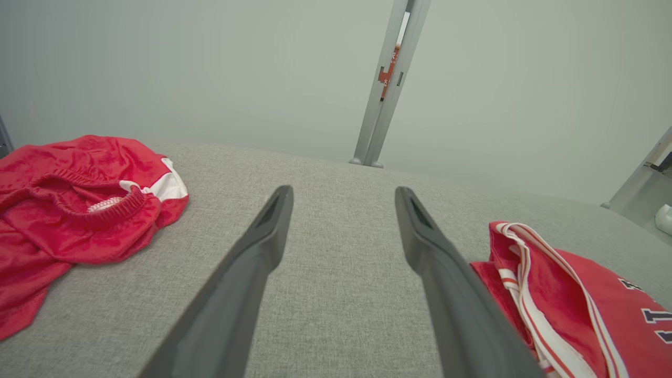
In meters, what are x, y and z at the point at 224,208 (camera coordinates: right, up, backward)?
(-0.121, -0.031, -0.276)

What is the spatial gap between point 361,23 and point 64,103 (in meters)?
0.79

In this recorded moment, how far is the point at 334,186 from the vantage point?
1.181 ft

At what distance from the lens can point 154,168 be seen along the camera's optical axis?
0.877 ft

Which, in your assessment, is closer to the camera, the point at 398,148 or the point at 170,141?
the point at 170,141

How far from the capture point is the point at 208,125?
0.69 meters

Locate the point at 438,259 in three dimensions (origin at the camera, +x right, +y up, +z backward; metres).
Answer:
(0.029, -0.022, -0.071)

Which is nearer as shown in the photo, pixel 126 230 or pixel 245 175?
pixel 126 230

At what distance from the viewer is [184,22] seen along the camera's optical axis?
1.858ft

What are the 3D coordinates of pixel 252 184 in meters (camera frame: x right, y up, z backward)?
(-0.107, -0.005, -0.326)

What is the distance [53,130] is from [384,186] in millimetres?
914

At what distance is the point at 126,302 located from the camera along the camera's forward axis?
17.8 cm

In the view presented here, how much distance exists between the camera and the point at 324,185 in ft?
1.17

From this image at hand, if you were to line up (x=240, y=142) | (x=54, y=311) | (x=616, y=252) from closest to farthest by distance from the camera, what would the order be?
(x=54, y=311)
(x=616, y=252)
(x=240, y=142)

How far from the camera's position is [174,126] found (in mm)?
687

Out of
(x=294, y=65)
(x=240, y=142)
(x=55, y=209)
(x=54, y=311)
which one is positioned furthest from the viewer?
(x=240, y=142)

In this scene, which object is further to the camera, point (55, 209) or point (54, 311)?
point (55, 209)

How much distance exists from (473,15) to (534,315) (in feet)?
2.16

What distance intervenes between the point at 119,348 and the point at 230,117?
0.62 metres

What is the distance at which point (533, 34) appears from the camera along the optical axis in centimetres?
62.0

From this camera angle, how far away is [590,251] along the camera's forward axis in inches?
13.90

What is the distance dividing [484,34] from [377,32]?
0.27m

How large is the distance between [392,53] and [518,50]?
1.071ft
